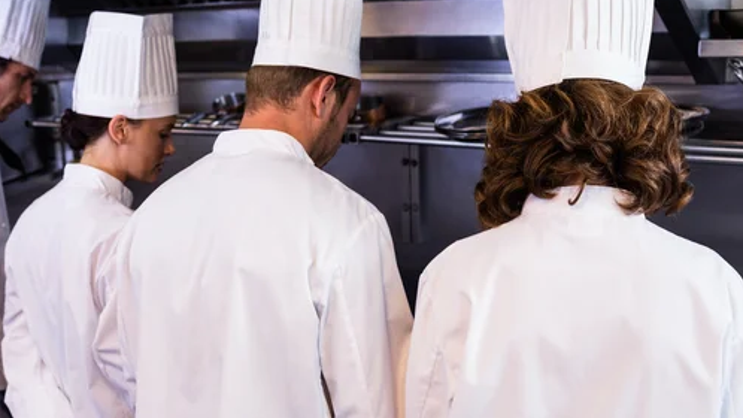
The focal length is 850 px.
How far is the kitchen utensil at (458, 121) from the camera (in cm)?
171.1
